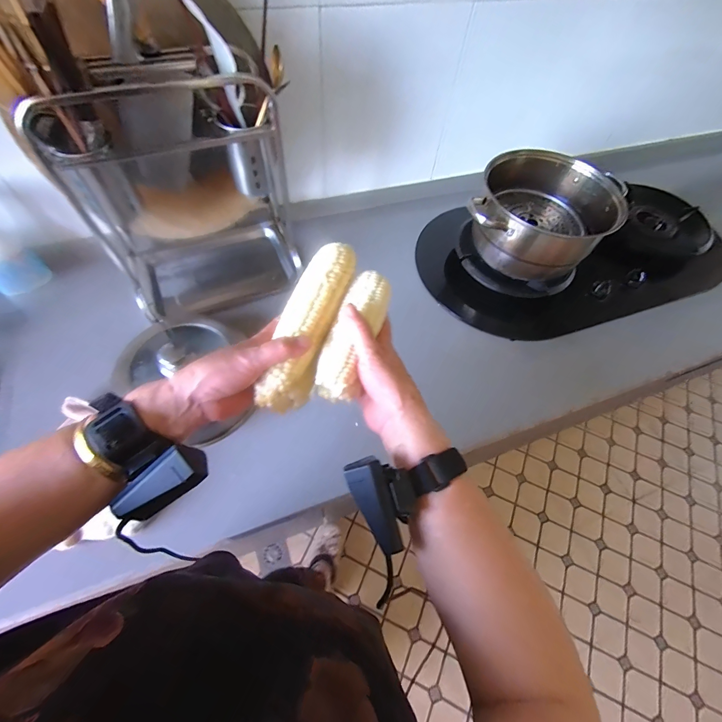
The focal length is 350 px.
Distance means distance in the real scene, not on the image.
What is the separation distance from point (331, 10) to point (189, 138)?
33.5 cm

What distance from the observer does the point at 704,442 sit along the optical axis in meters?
1.472

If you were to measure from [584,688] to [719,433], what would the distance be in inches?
74.99

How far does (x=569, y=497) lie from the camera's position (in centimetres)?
134.2

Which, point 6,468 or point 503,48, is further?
point 503,48

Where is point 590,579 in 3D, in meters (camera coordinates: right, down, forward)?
(0.785, 0.747, 1.190)

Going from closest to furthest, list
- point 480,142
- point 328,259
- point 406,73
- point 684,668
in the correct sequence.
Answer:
point 328,259 → point 406,73 → point 480,142 → point 684,668

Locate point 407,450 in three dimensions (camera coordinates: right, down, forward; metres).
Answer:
(0.039, 0.074, 0.288)

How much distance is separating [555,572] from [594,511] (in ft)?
0.949

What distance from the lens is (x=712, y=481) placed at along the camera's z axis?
1.378 meters

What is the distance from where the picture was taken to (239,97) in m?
0.546

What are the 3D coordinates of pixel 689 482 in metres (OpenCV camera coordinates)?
(1.305, 0.481, 1.379)

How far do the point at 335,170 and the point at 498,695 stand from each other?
3.053ft

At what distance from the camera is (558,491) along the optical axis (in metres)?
1.347

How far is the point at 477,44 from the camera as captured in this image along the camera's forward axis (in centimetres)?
72.3

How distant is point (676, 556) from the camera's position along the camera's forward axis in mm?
1255

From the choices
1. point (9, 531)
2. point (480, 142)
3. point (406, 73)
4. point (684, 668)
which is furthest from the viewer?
point (684, 668)

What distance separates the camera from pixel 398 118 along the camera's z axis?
79.9 centimetres

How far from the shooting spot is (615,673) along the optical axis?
1084mm

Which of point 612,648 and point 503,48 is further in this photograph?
point 612,648

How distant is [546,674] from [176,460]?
29.0 centimetres

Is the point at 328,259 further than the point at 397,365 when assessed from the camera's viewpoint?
Yes

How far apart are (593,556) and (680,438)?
69.0 cm
